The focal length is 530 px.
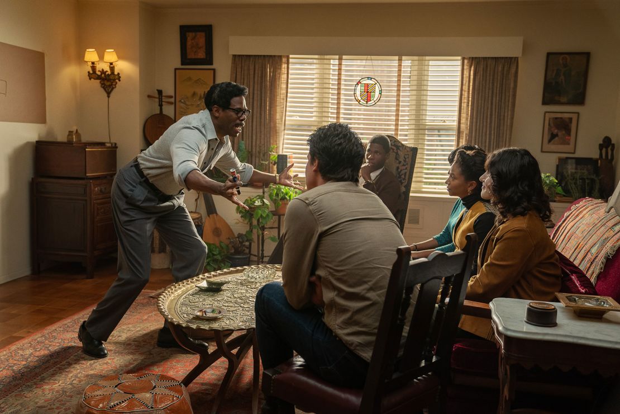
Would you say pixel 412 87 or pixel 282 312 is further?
pixel 412 87

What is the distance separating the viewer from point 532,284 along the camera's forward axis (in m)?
2.20

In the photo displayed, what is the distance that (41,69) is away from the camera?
523 cm

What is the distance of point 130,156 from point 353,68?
2659 mm

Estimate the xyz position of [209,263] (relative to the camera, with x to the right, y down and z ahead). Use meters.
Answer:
(-1.03, 0.58, 5.37)

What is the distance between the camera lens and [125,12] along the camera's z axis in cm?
572

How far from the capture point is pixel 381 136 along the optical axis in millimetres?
4379

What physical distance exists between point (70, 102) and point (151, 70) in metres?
0.95

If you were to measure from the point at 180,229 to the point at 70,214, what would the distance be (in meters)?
2.31

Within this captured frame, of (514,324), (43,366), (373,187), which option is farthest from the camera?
(373,187)

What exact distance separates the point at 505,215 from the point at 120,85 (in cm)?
481

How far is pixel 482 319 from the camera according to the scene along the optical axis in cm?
229

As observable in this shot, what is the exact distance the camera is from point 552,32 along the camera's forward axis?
5332 mm

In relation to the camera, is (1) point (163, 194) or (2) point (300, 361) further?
(1) point (163, 194)

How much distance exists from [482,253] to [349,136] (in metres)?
0.90

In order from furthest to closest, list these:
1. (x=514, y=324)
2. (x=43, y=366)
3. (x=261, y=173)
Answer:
(x=261, y=173) → (x=43, y=366) → (x=514, y=324)

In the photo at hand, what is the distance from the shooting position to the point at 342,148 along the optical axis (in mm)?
1882

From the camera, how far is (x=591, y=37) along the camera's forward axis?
526cm

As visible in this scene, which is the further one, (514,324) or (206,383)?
(206,383)

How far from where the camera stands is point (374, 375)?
1561 mm

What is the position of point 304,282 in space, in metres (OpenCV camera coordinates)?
(-0.02, 0.26, 1.80)

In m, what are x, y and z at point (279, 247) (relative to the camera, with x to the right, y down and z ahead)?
(-0.31, 0.41, 5.38)

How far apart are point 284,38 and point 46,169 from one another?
110 inches
